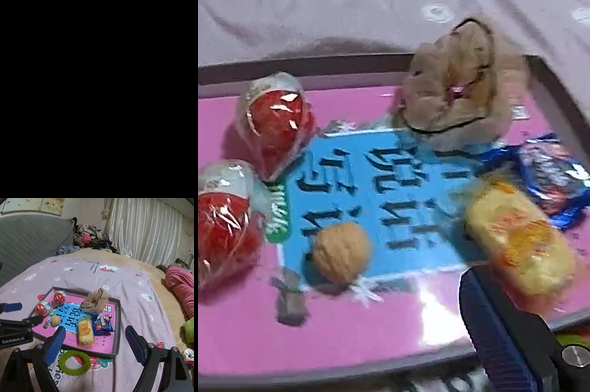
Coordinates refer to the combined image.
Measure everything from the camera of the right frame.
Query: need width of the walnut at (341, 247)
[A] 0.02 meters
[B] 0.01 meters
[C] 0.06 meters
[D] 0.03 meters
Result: D
